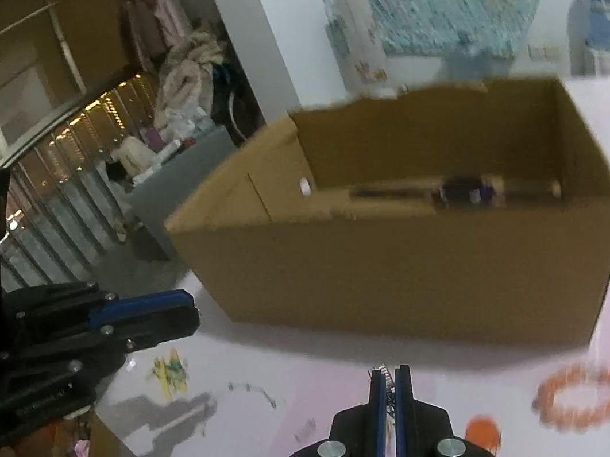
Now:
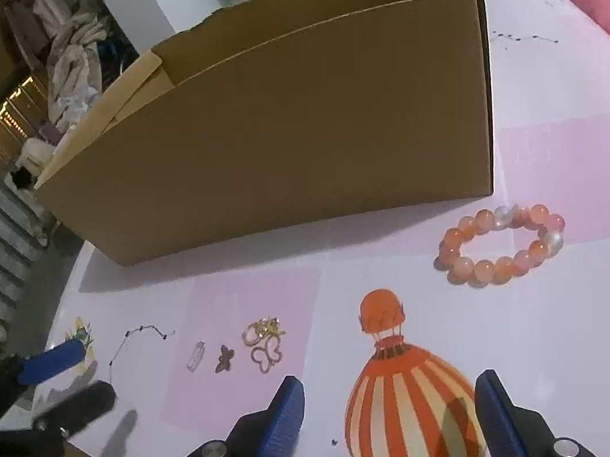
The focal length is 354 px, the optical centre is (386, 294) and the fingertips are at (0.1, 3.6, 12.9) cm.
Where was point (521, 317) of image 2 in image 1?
out of view
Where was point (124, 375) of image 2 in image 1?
[222, 423]
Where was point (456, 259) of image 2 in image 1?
[550, 404]
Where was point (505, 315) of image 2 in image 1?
[578, 455]
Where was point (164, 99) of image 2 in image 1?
[321, 223]
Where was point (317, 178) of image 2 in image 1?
[450, 314]
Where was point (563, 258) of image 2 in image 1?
out of view
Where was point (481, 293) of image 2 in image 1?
[565, 436]
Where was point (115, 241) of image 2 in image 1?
[232, 298]
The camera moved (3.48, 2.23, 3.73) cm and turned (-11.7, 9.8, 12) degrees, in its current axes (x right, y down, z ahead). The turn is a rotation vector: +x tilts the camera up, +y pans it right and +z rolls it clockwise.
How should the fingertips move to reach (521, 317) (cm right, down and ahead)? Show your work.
Match in image 1: out of view, so can't triangulate
Estimated depth ≈ 14.4 cm
Right of the camera ≈ 5.8 cm
Down from the camera ≈ 1.0 cm
From the fingertips = (right, down, depth) − fingertips = (5.8, 1.0, 14.4) − (0.1, 3.6, 12.9) = (5.7, -2.6, 1.5) cm
If I closed now, would that point be between the fingertips? no
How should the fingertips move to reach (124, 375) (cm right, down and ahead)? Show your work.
Match in image 1: (222, 423)
Lens distortion: too large to triangulate
Estimated depth ≈ 18.8 cm
Right of the camera ≈ -17.8 cm
Down from the camera ≈ 5.5 cm
From the fingertips = (right, down, depth) − fingertips = (-17.8, 5.5, 18.8) − (0.1, 3.6, 12.9) = (-17.9, 1.9, 5.9) cm
If I closed now, would that point be between the fingertips? no
